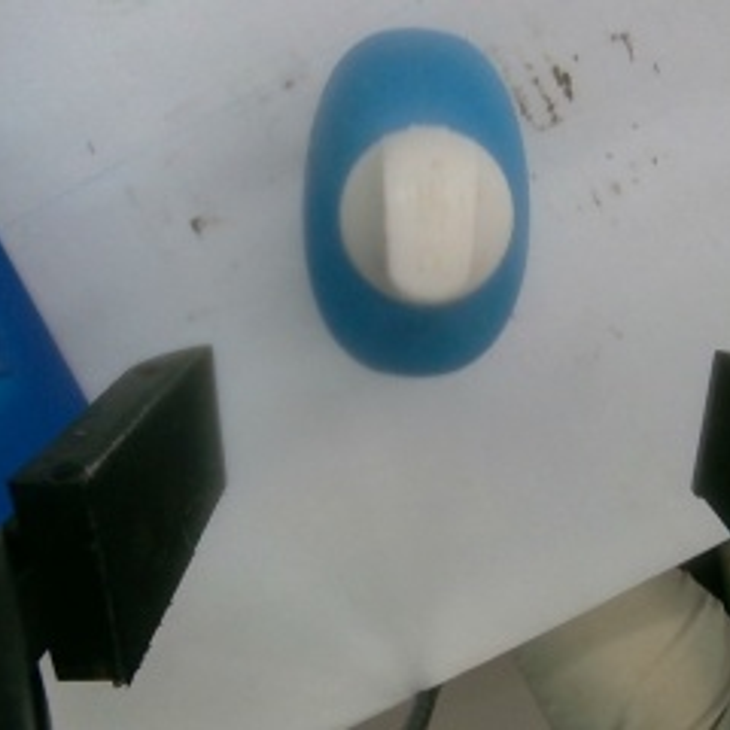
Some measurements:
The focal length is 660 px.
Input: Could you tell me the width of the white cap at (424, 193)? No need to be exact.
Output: Approximately 31 mm.
